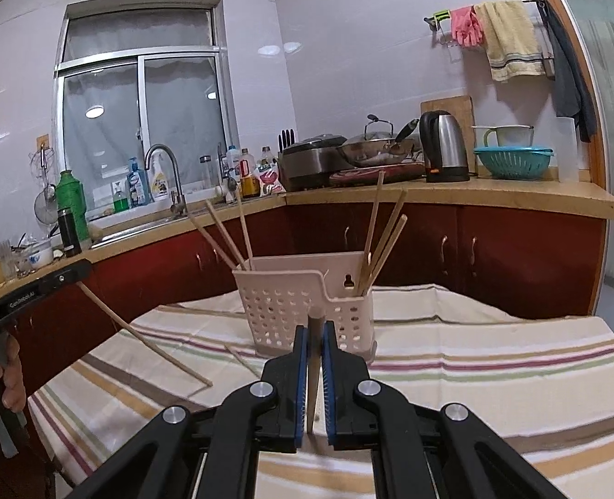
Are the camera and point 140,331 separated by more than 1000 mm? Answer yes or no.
No.
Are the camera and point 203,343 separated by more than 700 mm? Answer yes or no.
No.
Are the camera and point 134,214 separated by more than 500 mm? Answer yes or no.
Yes.
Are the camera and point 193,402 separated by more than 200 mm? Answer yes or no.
Yes.
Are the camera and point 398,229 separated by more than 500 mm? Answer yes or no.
No.
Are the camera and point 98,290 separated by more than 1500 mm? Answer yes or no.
No.
